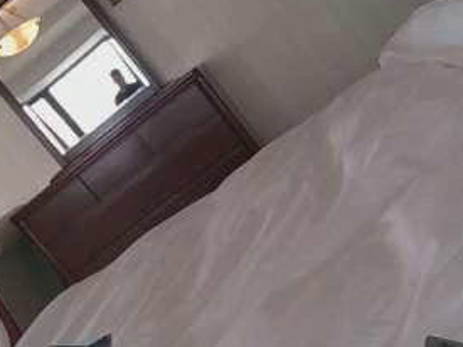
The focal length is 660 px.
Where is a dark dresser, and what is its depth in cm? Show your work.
Location: (180, 142)
Edge pixels: (39, 249), (226, 107)
Size in the image = √((226 − 39)² + (249 − 107)²) = 235 px
Actual size ≈ 113.6 cm
Distance from the camera = focal length × actual size / size in the image = 660 × 113.6 / 235 = 319.0 cm
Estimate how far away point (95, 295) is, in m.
1.378
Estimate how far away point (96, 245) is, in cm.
318.8
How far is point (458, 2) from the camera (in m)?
1.075
